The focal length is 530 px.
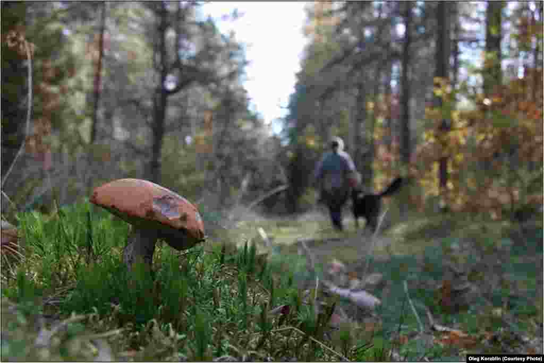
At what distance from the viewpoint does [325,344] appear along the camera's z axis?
73.4 inches

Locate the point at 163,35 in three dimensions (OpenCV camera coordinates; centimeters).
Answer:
(-247, -334, 1205)

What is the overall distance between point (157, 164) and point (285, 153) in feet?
42.8

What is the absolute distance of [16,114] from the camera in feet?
26.2

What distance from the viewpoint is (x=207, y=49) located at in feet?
39.8

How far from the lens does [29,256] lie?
2.00 m

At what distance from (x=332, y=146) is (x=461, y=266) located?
20.0 feet

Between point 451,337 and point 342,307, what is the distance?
0.97m

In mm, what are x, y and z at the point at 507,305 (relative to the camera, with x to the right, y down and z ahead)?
(2301, 1214, 5152)

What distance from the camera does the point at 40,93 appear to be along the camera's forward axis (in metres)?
12.5

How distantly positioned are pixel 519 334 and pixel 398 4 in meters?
14.1

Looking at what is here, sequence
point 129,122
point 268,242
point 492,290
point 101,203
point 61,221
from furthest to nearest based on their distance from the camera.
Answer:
point 129,122
point 492,290
point 268,242
point 61,221
point 101,203

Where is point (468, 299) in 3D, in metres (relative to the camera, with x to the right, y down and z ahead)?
(1.95, 1.17, 5.21)

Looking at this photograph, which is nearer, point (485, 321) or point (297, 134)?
point (485, 321)

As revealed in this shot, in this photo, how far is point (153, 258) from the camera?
6.81 ft

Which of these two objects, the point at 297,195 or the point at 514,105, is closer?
the point at 514,105

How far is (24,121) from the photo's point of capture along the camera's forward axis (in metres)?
8.14

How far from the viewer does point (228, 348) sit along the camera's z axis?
5.14ft

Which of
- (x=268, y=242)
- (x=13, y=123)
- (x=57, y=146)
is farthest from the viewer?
(x=57, y=146)

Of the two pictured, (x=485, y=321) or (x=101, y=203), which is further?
(x=485, y=321)

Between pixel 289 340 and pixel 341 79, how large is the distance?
1992cm

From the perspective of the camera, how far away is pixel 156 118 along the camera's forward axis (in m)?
11.8

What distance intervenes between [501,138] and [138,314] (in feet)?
26.1
